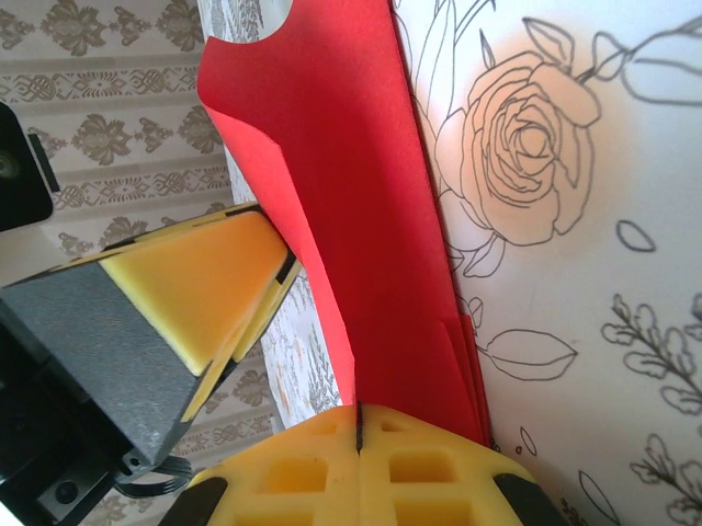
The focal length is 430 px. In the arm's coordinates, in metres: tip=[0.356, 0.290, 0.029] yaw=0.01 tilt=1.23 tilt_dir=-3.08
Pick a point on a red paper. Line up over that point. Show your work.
Red paper: pixel (308, 104)
Going straight down, the gripper lands at: (439, 401)
Error right in the picture ≈ -0.035 m
Error up in the picture ≈ 0.062 m
Picture right, in the arm's axes = (cos(yaw), sin(yaw)) = (cos(0.01), sin(0.01)) = (1.000, 0.010)
Picture up, in the arm's axes = (-sin(yaw), cos(yaw)) = (-0.010, 1.000)
Move = error right · picture right + error up · picture up = -0.035 · (1.000, 0.010) + 0.062 · (-0.010, 1.000) = (-0.036, 0.062) m
Target = tip + move = (0.356, 0.290) + (-0.036, 0.062) = (0.320, 0.352) m
Distance to move = √((-0.036)² + 0.062²) = 0.072 m
Lined up before the move (within 0.02 m)? 0.072 ≥ 0.02, so no
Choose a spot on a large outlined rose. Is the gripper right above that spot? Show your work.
Large outlined rose: pixel (518, 178)
Going straight down, the gripper lands at: (439, 401)
Error right in the picture ≈ 0.015 m
Error up in the picture ≈ 0.057 m
Picture right, in the arm's axes = (cos(yaw), sin(yaw)) = (cos(0.01), sin(0.01)) = (1.000, 0.010)
Picture up, in the arm's axes = (-sin(yaw), cos(yaw)) = (-0.010, 1.000)
Move = error right · picture right + error up · picture up = 0.015 · (1.000, 0.010) + 0.057 · (-0.010, 1.000) = (0.014, 0.057) m
Target = tip + move = (0.356, 0.290) + (0.014, 0.057) = (0.370, 0.347) m
Distance to move = √(0.014² + 0.057²) = 0.059 m
Lined up (within 0.02 m)? 0.059 ≥ 0.02, so no
